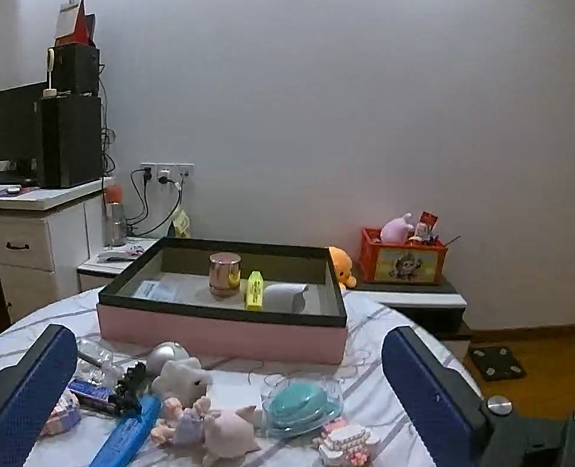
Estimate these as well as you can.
**Could you check which is nearer to the camera, the point at (x=85, y=211) or the point at (x=412, y=179)?**
point at (x=85, y=211)

**Tell me the distance from the viewpoint to the point at (x=419, y=402). (Unit: centimeters)**
9

**What's the depth to the point at (x=323, y=35)? (Unit: centimeters)**
133

**what depth is the point at (x=326, y=168) at
(Unit: centimeters)**
147

**Check: the point at (x=394, y=89) nearer than 83 centimetres to camera? Yes or no?**
No

**So how far is the point at (x=419, y=402) from the point at (x=323, y=35)? (Unit: centimeters)**
151

**How far away from the viewer does the point at (x=471, y=56) sit? (Unit: centimeters)**
133

